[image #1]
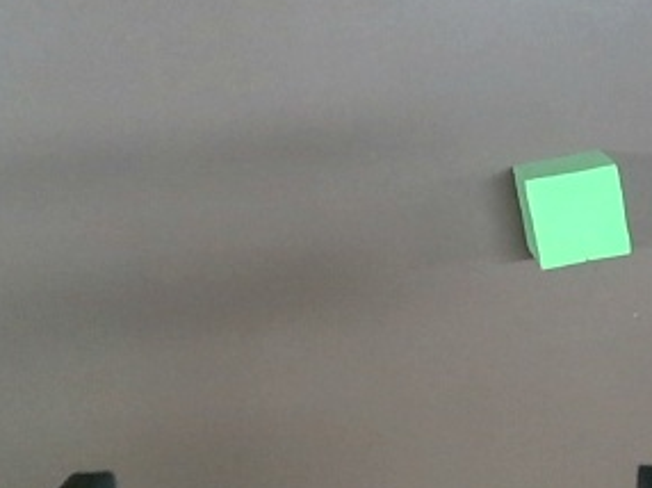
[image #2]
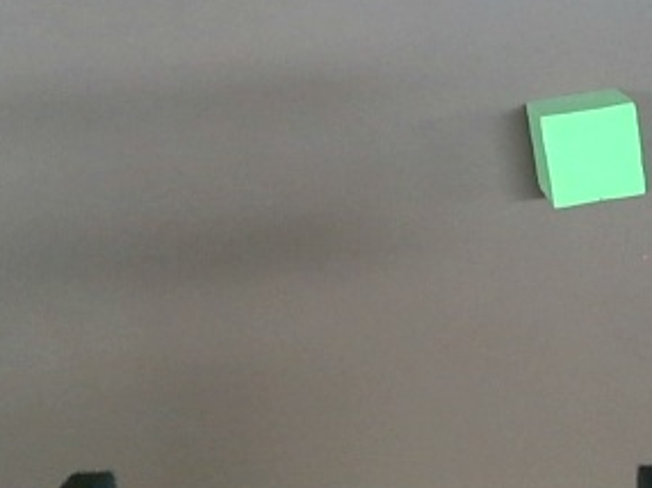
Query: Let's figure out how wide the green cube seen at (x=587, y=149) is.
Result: The estimated width of the green cube seen at (x=587, y=149) is 7 centimetres.
